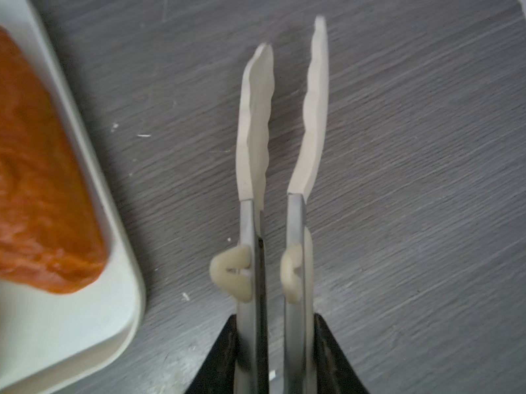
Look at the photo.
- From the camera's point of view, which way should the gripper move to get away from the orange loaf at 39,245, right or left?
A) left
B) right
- B
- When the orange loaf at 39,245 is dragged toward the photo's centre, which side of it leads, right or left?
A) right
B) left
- A
